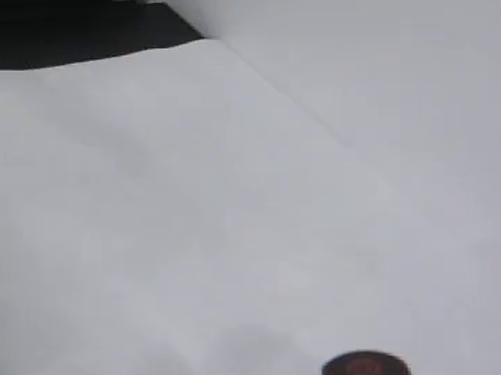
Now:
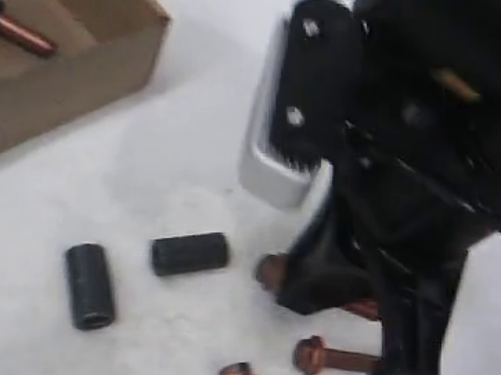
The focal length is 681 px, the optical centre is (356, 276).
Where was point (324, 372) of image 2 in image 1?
out of view
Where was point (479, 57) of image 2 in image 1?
moved
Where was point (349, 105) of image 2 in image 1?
moved
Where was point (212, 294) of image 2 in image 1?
out of view
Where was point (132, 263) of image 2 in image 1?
out of view
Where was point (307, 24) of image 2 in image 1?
moved
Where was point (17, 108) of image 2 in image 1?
out of view
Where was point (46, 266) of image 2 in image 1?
out of view
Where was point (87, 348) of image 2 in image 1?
out of view
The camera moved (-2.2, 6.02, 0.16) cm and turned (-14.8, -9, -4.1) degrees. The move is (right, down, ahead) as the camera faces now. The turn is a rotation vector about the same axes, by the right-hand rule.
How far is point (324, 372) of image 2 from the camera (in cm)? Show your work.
In image 1: out of view, so can't triangulate
Depth by eye ~ 33.3 cm
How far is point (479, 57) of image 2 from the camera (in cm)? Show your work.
In image 1: it moved, so can't triangulate
Depth by eye ~ 17.5 cm
